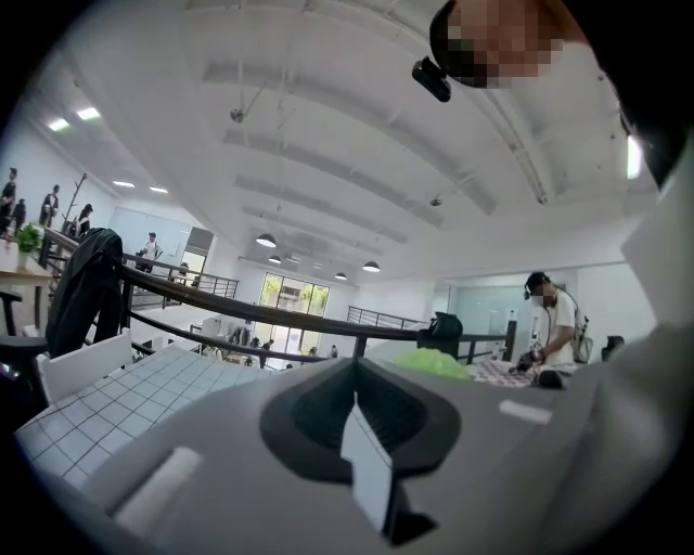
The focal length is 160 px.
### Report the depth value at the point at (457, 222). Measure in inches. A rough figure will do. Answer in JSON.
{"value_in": 144}

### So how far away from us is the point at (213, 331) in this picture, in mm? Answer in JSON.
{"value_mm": 4831}

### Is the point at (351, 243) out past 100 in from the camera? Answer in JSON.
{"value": true}

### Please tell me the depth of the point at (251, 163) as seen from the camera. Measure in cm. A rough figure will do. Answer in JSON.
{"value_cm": 290}

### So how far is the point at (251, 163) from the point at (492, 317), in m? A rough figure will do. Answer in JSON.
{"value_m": 7.53}

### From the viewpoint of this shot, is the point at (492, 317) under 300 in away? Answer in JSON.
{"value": true}

